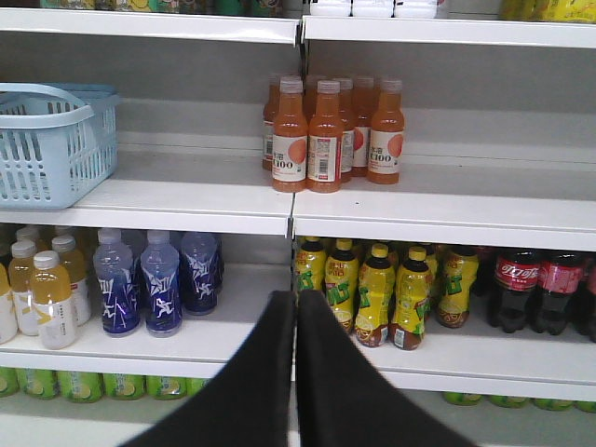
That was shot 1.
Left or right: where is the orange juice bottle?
right
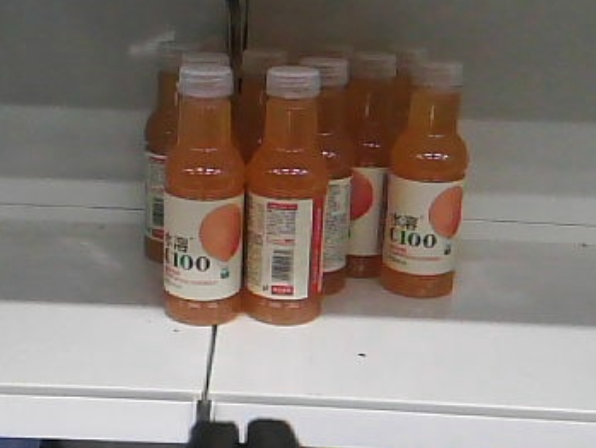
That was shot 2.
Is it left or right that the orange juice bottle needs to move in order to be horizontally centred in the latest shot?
right
